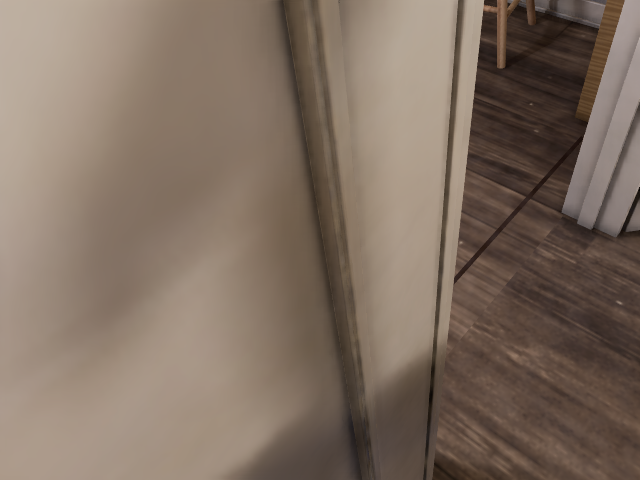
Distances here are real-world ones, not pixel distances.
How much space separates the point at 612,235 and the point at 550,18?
3.534 ft

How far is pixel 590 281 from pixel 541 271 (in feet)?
0.376

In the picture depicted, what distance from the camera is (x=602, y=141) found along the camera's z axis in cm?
135.0

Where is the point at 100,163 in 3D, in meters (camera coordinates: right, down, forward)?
(-0.095, -0.033, 0.252)

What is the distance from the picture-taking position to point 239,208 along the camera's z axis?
1.107 feet

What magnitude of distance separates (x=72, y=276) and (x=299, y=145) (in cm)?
15.1

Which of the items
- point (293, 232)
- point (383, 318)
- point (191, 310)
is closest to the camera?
point (191, 310)

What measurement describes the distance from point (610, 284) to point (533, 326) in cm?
23.2

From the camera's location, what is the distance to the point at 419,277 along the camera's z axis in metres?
0.562

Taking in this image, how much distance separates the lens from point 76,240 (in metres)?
0.262

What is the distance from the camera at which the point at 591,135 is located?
1.360 m

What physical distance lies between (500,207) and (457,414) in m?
0.625

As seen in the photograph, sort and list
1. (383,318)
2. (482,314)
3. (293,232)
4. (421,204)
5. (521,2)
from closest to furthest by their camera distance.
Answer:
(293,232) → (421,204) → (383,318) → (482,314) → (521,2)

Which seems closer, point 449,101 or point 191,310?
point 191,310

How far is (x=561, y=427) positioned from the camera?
1.206 m

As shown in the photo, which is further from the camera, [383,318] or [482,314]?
[482,314]

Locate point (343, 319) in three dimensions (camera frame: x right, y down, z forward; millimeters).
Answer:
(20, 67, 491)

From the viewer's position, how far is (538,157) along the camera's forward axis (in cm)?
172.2

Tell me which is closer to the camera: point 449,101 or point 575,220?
point 449,101

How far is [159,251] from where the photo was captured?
0.305 metres

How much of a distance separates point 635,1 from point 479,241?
2.153ft

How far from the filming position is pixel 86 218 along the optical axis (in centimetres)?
26.0

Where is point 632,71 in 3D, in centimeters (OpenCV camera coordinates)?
(63.6, -34.3, 118.5)
